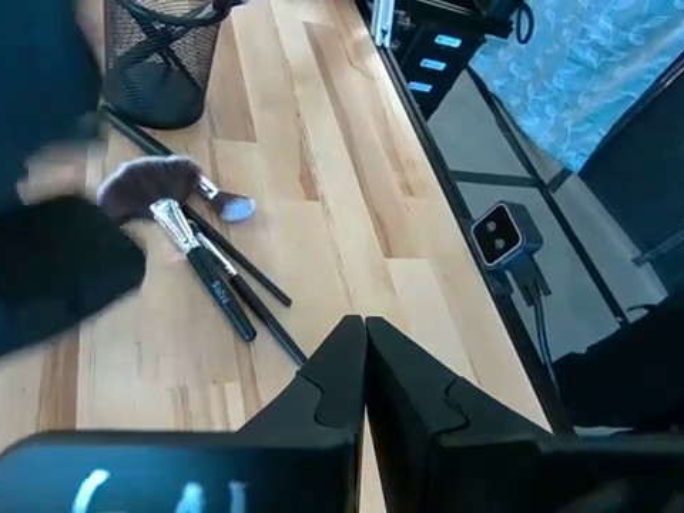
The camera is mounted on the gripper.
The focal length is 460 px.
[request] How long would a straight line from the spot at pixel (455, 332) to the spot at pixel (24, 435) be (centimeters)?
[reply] 28.8 cm.
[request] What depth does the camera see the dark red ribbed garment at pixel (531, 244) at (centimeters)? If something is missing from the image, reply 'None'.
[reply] None
